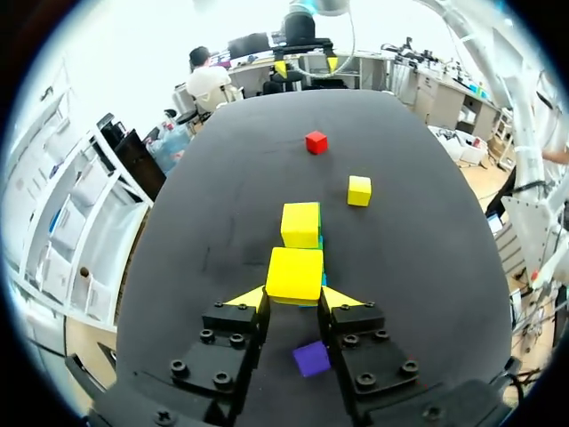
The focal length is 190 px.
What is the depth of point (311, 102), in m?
0.501
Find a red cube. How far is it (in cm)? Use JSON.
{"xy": [316, 141], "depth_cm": 31.9}
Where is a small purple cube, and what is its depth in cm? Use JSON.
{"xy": [311, 358], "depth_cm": 13.8}
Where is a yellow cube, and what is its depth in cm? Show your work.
Pixel: (295, 269)
Edges: (267, 273), (321, 278)
Size in pixels = √((321 - 267)² + (278 - 273)²) = 54 px
Actual size ≈ 3.2 cm
Depth = focal length · actual size / size in pixels = 190 · 3.2 / 54 = 11.3 cm
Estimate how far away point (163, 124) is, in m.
1.524
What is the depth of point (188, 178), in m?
0.359
